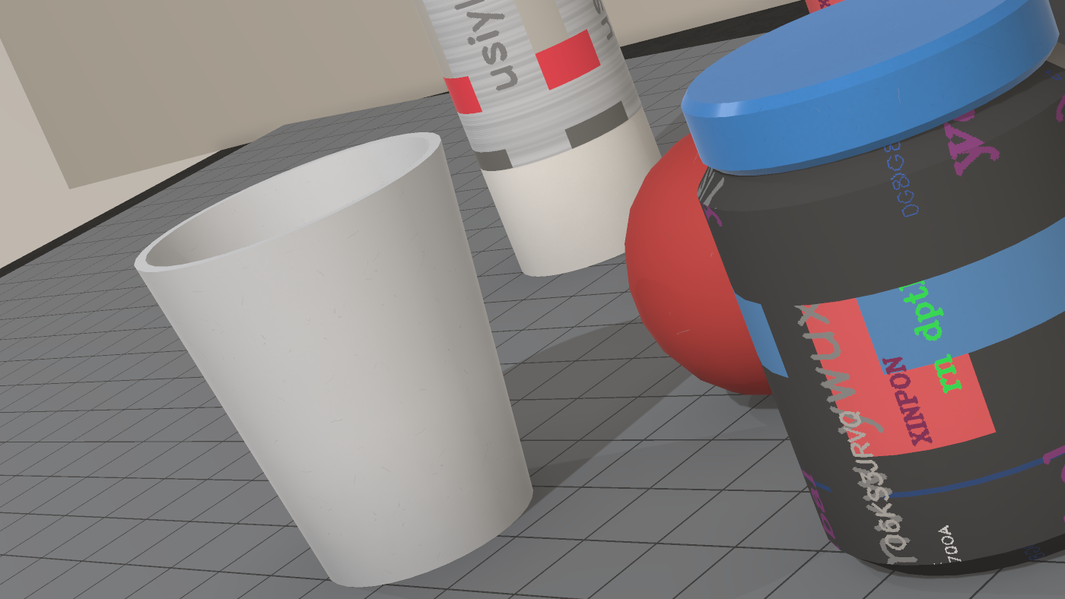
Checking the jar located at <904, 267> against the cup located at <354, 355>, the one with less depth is the jar.
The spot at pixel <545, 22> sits 73 centimeters from the camera.
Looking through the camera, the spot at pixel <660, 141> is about 89 centimeters away.
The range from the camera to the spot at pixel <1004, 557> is 42 centimeters.
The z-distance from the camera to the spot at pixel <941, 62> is 40 centimeters.
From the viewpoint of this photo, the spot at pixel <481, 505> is 54 centimeters away.
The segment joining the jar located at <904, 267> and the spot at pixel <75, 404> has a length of 50 centimeters.
